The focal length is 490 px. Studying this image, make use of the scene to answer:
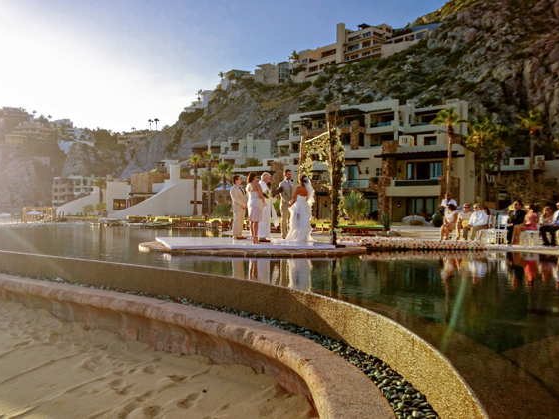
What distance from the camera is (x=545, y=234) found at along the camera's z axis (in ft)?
40.9

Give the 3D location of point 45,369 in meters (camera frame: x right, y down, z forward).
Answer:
(-2.52, 1.72, 5.26)

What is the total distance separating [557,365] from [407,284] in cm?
338

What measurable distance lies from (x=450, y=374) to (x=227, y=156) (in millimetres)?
72180

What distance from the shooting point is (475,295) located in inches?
225

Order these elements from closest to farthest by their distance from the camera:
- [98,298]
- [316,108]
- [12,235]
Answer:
[98,298], [12,235], [316,108]

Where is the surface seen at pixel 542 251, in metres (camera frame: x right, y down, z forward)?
(5.94, 0.96, 11.30)

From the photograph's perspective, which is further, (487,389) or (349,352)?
(349,352)

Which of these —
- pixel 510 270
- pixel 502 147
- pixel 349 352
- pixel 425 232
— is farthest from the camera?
pixel 502 147

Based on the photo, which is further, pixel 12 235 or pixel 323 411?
pixel 12 235

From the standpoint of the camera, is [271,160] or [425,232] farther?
[271,160]

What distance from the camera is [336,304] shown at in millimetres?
4685

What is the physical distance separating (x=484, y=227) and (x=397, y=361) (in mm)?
11105

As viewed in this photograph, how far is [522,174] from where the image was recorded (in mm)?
45672

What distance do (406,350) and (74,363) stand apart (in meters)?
3.67

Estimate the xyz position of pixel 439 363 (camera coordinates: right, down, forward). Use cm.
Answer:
(101, 97, 315)

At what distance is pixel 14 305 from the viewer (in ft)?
24.8

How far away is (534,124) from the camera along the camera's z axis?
42.6m

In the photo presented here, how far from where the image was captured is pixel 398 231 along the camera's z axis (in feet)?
68.9

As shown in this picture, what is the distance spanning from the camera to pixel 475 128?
37195 millimetres

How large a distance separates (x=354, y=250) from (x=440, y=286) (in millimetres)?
4705

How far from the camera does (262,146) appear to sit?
75085 mm

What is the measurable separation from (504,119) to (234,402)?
64.2m
